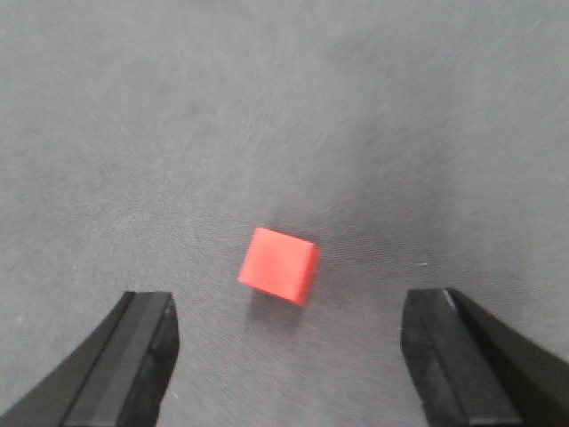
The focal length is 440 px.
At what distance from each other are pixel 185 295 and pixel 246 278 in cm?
5.7

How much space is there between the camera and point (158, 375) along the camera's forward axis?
0.317 ft

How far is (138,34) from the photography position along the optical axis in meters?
0.350

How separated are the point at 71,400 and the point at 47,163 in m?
0.292

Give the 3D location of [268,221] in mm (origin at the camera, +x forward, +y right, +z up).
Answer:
(288, -11, -15)

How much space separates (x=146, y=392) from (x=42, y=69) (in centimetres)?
34.2

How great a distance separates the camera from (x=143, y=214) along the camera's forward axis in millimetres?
301

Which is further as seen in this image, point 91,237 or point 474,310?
point 91,237

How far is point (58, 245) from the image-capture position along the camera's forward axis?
0.303m

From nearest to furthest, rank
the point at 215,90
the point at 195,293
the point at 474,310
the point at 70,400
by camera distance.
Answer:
the point at 70,400 < the point at 474,310 < the point at 195,293 < the point at 215,90

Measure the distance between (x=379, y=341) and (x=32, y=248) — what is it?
0.239 metres

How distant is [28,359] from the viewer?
0.924 feet

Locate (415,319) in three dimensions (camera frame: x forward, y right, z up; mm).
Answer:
(103, 31, -28)

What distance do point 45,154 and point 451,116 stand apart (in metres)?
0.289

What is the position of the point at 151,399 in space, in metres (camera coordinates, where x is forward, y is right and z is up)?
(0.091, -0.027, -0.042)

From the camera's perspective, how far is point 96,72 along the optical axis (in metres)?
0.344

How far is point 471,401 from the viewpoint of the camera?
76mm

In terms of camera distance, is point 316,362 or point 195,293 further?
point 195,293

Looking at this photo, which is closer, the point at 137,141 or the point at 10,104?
the point at 137,141

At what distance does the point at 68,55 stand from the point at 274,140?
18.7cm

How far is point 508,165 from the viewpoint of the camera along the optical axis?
27.8cm

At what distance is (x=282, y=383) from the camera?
0.256 meters

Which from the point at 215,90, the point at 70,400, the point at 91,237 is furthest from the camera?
the point at 215,90
